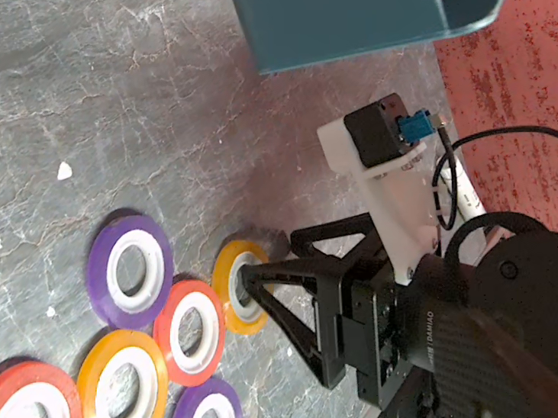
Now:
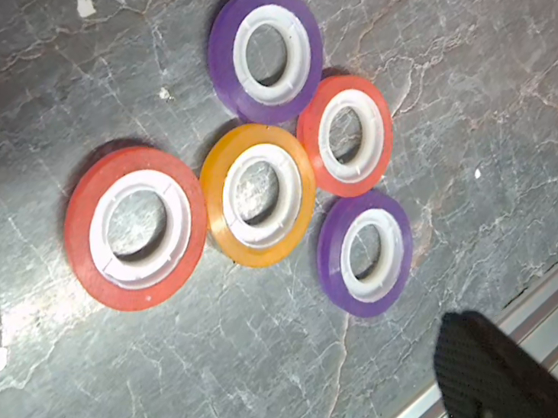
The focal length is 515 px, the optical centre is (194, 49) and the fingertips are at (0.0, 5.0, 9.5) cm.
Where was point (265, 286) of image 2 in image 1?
out of view
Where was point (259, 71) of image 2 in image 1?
[125, 284]
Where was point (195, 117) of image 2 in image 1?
[74, 330]
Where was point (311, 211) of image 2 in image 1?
[164, 403]
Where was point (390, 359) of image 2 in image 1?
out of view
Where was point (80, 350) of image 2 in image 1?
out of view
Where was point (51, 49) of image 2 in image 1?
out of view
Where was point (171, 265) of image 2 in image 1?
out of view
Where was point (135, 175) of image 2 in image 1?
[26, 389]
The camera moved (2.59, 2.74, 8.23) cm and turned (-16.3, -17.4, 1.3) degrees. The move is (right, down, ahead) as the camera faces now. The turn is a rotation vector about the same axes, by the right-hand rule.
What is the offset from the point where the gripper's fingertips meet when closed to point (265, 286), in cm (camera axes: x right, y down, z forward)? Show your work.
Match in image 1: out of view, so can't triangulate
Estimated depth ≈ 22.2 cm
Right of the camera ≈ 3.0 cm
Down from the camera ≈ 9.6 cm
Offset = (right, down, depth) - fingertips = (3.0, 9.6, 22.2) - (0.0, 5.0, 9.5) = (3.0, 4.6, 12.7) cm
Between the fingers? no
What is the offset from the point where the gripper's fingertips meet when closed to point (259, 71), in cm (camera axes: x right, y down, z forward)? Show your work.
Match in image 1: (125, 284)
Lens distortion: small, but non-square pixels can throw off triangulation
Estimated depth ≈ 22.3 cm
Right of the camera = (x - centre x) * depth / focal length = (259 - 194) * 22.3 / 515 = 2.8 cm
Down from the camera = (y - centre y) * depth / focal length = (71 - 49) * 22.3 / 515 = 1.0 cm
Offset = (right, down, depth) - fingertips = (2.8, 1.0, 22.3) - (0.0, 5.0, 9.5) = (2.8, -4.0, 12.8) cm
Between the fingers? no
